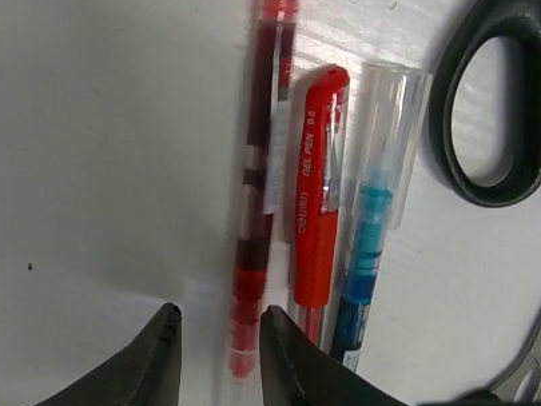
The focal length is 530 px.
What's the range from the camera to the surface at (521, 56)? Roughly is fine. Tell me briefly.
The camera depth at the surface at (521, 56) is 0.14 m.
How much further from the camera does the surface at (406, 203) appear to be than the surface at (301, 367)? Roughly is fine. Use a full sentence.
How much farther the surface at (406, 203) is than the surface at (301, 367) from the camera: 0.06 m.
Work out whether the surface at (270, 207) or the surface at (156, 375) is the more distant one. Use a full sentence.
Between the surface at (270, 207) and the surface at (156, 375), the one lying at greater depth is the surface at (270, 207).
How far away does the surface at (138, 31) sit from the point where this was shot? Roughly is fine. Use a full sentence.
The camera is separated from the surface at (138, 31) by 0.12 m.
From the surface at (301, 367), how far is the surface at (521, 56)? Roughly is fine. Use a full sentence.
The actual distance between the surface at (301, 367) and the surface at (521, 56) is close to 0.10 m.
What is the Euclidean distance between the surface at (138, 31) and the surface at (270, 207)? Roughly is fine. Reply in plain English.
Straight-line distance, the surface at (138, 31) to the surface at (270, 207): 0.06 m.
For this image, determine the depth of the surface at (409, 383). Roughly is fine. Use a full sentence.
The surface at (409, 383) appears at a camera distance of 0.18 m.
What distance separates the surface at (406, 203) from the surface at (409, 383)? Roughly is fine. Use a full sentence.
The real-world distance between the surface at (406, 203) and the surface at (409, 383) is approximately 0.07 m.
